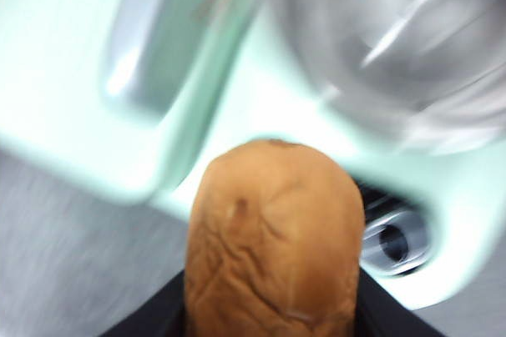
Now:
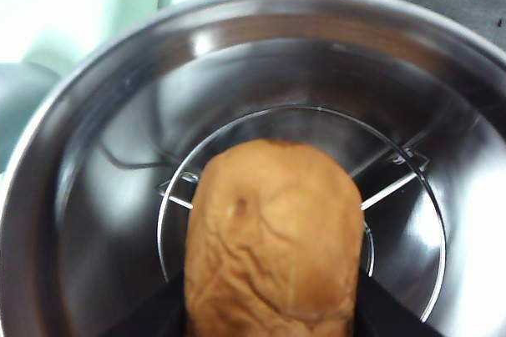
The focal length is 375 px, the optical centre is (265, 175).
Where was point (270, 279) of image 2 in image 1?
moved
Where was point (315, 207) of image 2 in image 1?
moved
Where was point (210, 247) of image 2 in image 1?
moved
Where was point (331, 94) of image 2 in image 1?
out of view
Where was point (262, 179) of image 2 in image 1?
moved
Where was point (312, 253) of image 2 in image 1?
moved
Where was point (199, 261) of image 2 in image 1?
moved
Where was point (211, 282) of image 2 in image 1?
moved
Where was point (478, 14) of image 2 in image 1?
out of view
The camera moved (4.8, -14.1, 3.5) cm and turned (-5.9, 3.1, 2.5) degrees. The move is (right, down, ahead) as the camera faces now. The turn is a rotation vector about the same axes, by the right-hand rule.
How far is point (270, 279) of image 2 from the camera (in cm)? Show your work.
In image 1: it moved, so can't triangulate
Depth ≈ 8.0 cm
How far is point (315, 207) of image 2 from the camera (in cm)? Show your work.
In image 1: it moved, so can't triangulate
Depth ≈ 8.5 cm
